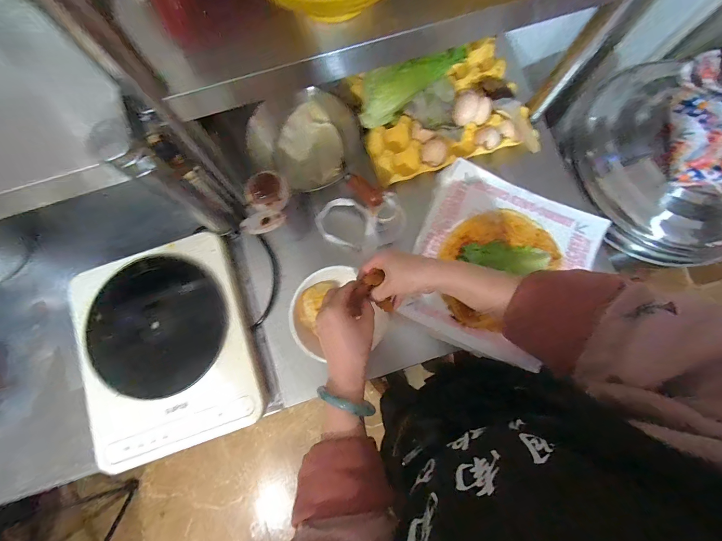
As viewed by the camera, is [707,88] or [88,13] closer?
[88,13]

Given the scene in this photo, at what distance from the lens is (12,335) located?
555 millimetres

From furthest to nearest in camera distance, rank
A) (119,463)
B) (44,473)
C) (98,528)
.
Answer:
1. (98,528)
2. (44,473)
3. (119,463)

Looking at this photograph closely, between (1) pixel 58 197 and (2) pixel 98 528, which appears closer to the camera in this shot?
(1) pixel 58 197

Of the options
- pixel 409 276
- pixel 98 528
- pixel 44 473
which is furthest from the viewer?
pixel 98 528

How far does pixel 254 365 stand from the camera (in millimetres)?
498

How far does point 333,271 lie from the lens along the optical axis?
0.508 metres

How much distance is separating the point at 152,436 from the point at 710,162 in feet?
3.202

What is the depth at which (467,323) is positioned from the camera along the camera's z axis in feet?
1.724

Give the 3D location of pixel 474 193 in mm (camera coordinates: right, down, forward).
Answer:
(198, -135, 564)

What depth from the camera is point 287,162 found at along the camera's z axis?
1.901 feet

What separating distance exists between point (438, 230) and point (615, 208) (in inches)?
13.69

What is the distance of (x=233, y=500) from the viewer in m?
1.136

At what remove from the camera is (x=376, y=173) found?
1.888ft

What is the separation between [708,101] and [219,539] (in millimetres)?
1706

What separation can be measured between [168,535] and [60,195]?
1115 millimetres

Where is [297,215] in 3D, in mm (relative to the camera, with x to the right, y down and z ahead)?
(-118, -103, 599)

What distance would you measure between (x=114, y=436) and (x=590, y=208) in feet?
2.907

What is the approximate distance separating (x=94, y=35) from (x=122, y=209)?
1.347ft

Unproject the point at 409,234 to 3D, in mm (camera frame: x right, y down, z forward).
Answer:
(84, -61, 552)

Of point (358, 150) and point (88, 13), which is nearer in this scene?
point (88, 13)

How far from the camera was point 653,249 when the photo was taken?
60.4 centimetres

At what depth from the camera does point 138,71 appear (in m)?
0.286
